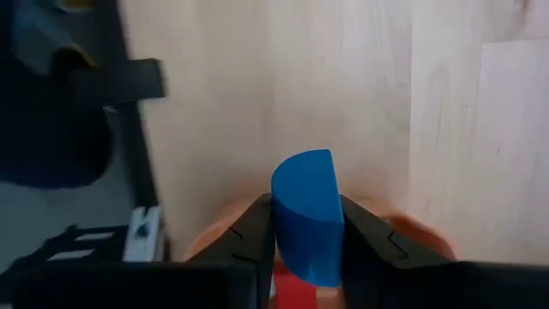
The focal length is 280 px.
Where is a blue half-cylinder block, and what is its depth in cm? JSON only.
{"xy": [306, 214], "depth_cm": 7.9}
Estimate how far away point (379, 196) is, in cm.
21.0
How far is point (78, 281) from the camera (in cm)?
3.7
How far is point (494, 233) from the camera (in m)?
0.22
